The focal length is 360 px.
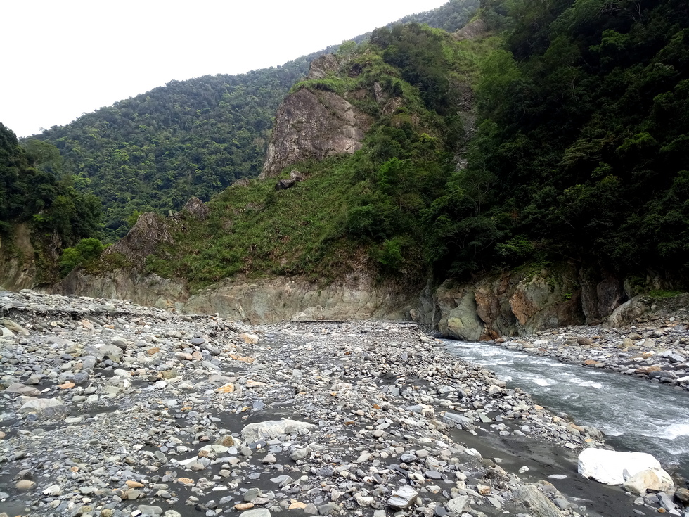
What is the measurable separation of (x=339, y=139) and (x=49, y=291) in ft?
144

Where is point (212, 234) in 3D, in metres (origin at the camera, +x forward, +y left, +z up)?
(47.28, 17.26, 3.13)

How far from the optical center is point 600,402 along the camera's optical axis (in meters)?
9.12

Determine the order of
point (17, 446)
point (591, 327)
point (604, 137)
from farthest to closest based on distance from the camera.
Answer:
point (604, 137)
point (591, 327)
point (17, 446)

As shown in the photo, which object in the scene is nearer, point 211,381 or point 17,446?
point 17,446

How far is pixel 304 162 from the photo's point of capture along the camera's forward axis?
5616 centimetres

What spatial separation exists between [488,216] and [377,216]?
1365 centimetres

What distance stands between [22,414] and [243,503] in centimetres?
443

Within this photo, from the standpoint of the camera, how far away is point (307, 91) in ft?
197

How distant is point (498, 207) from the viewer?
88.3ft

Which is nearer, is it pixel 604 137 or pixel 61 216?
pixel 604 137

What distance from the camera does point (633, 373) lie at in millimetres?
11273

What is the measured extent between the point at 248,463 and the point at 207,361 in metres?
5.42

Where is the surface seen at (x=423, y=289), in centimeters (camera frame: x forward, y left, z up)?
(3359, -736, -288)

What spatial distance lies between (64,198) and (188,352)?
5168 centimetres

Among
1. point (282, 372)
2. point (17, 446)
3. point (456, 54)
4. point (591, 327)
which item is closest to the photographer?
point (17, 446)

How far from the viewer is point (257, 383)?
8.37m

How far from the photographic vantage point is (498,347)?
1905cm

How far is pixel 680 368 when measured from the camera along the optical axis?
428 inches

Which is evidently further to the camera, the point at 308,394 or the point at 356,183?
the point at 356,183

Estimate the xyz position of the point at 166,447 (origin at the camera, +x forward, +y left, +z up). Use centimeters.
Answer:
(514, 253, -268)

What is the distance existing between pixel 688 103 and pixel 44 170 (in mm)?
77410

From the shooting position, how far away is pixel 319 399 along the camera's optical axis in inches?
297
